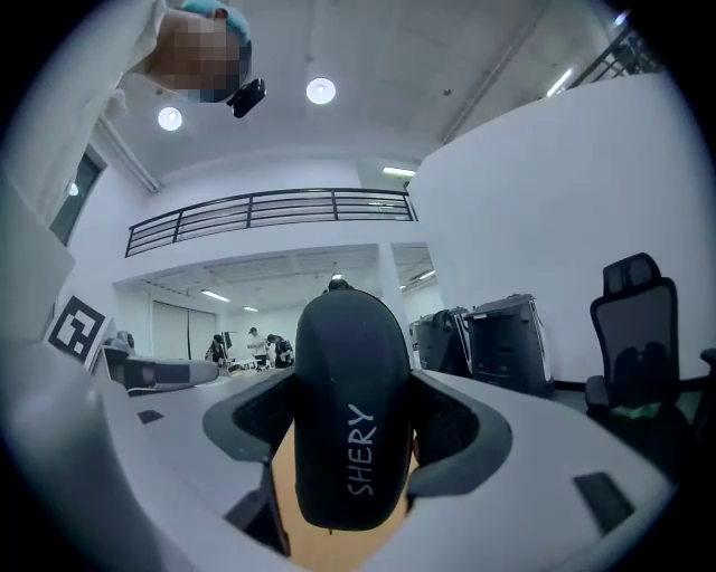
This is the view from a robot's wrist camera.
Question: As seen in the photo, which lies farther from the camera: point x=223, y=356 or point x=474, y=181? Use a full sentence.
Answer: Depth comparison of point x=223, y=356 and point x=474, y=181: the farther is point x=223, y=356.

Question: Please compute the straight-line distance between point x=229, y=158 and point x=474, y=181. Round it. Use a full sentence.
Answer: Between point x=229, y=158 and point x=474, y=181, the distance is 4.3 meters.

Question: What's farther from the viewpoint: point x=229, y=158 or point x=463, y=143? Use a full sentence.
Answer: From the camera's viewpoint, the farther of point x=229, y=158 and point x=463, y=143 is point x=229, y=158.

